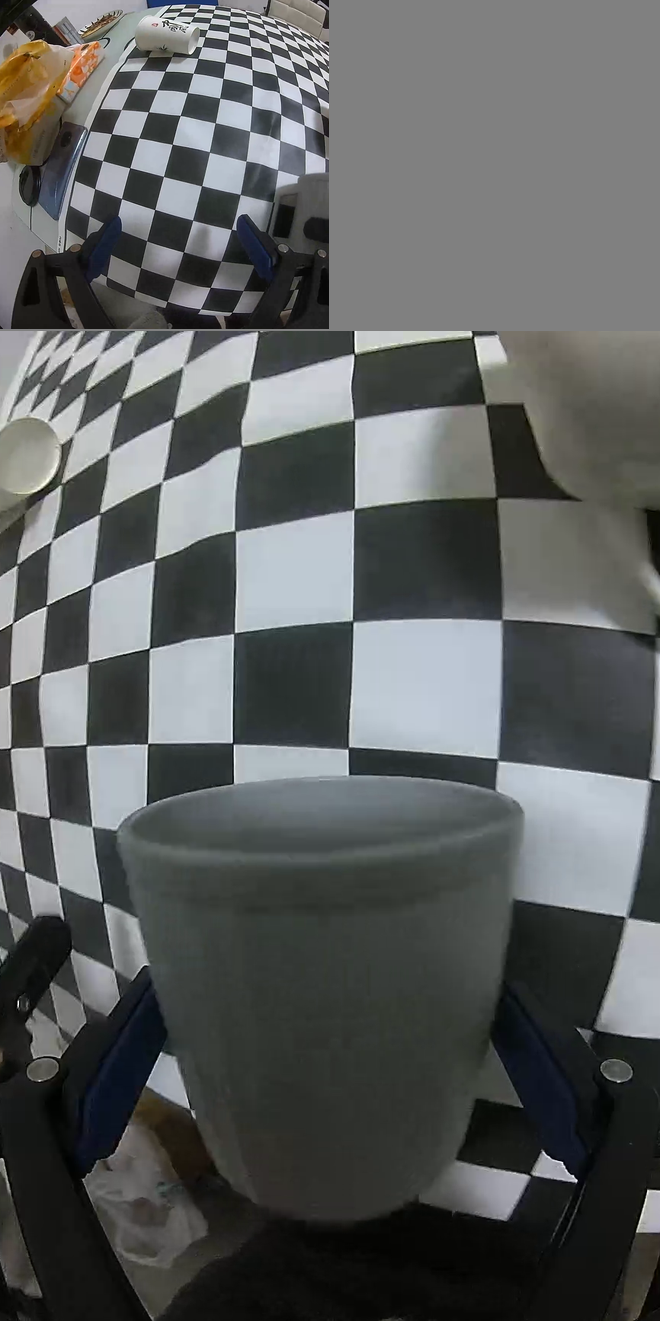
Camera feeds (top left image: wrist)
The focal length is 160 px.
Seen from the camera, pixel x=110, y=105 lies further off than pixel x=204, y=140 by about 4.5 centimetres.
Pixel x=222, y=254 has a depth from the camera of 14.5 centimetres.
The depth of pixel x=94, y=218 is 18.9 centimetres.
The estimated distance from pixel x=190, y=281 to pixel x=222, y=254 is 5.2 centimetres.
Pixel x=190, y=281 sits 14.4 centimetres from the camera.
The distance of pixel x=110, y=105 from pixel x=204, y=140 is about 15.4 centimetres.
